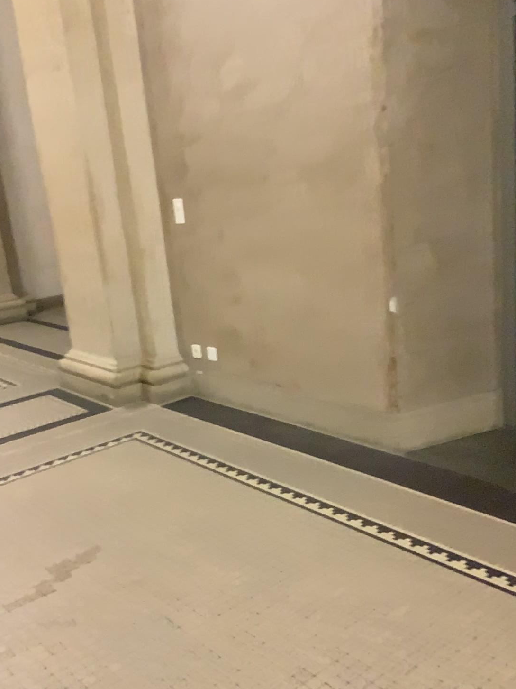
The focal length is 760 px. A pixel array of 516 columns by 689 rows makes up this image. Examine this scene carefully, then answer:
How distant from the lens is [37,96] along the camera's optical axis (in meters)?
4.68

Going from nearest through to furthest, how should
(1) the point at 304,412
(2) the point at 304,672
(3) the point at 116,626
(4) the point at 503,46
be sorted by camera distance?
(2) the point at 304,672
(3) the point at 116,626
(4) the point at 503,46
(1) the point at 304,412

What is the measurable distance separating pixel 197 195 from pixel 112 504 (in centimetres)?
189

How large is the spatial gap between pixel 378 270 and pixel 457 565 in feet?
4.56

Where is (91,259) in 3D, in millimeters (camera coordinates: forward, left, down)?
(4835, 1059, -538)

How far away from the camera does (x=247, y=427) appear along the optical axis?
13.5 feet

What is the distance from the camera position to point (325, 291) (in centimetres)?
372

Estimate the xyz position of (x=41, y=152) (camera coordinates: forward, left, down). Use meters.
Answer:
(4.81, 1.36, -1.20)

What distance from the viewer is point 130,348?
15.9 ft

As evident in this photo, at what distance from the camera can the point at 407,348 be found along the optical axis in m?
3.56

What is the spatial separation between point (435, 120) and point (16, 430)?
2834 mm

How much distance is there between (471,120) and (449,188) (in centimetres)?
31

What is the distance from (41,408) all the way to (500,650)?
336 centimetres

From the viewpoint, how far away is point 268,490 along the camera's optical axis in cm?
333

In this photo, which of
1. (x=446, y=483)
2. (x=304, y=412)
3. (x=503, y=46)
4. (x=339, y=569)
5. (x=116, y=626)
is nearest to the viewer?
(x=116, y=626)

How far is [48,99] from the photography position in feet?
15.3

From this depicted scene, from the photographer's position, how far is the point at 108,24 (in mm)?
4371

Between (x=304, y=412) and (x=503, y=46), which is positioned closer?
(x=503, y=46)

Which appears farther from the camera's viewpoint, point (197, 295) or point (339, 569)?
point (197, 295)

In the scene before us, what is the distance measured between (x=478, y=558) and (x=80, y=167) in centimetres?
335

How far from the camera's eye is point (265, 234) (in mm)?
3967

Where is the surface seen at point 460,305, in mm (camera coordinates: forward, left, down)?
(3638, -967, -184)

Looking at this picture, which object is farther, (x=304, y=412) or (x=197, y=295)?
(x=197, y=295)
